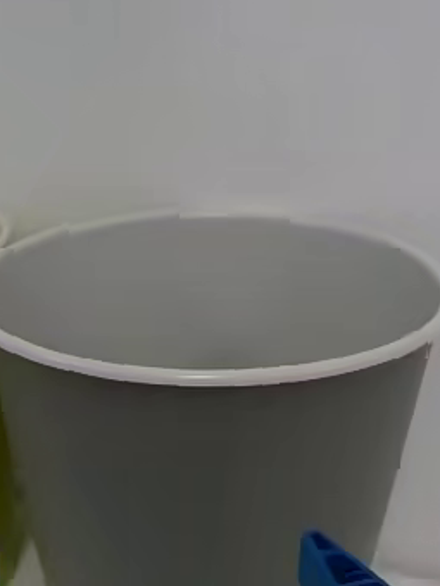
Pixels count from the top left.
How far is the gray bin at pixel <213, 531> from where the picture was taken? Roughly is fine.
24 cm or so.

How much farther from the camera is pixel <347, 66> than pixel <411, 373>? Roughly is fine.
Approximately 11 cm.

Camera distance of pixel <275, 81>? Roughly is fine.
About 36 cm from the camera.

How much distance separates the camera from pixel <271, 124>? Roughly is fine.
About 37 cm from the camera.

